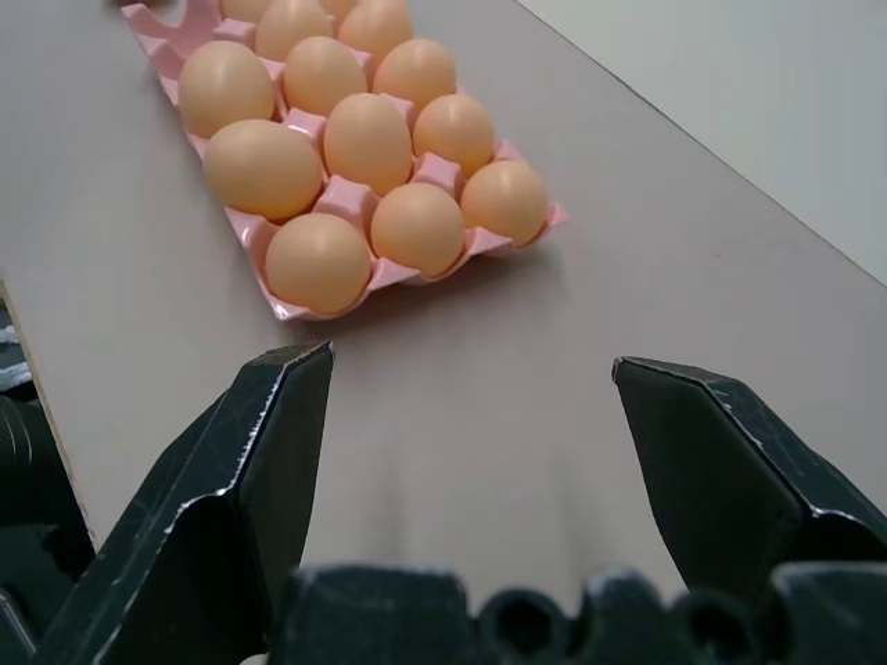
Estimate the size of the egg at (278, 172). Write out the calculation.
Physical size ≈ 4.7 cm
Edges: (204, 153), (321, 183)
Apparent size = sqrt((321 - 204)^2 + (183 - 153)^2) = 121 px
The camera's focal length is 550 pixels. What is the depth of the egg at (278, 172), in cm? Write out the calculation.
Distance = focal length * physical size / apparent size = 550 * 4.7 / 121 = 21.4 cm
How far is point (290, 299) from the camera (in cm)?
20.7
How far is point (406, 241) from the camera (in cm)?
21.8
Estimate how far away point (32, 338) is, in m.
0.210
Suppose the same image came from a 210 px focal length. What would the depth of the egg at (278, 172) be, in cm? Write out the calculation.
Distance = focal length * physical size / apparent size = 210 * 4.7 / 121 = 8.2 cm
